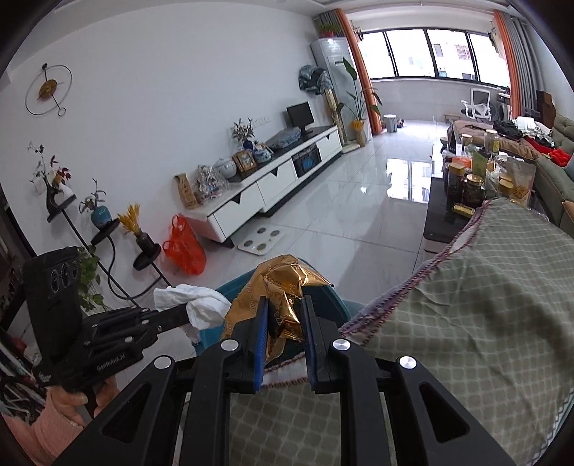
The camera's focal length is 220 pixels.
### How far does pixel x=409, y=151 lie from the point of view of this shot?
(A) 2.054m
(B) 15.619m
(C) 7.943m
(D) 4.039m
(A)

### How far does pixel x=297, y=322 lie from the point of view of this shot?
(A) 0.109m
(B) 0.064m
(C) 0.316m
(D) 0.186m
(A)

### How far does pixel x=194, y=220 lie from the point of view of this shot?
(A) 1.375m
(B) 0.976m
(A)

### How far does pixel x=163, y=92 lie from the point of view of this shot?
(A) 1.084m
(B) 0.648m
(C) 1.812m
(A)

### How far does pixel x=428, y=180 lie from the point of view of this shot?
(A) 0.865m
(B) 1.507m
(B)

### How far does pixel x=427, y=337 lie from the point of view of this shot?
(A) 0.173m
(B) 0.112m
(B)

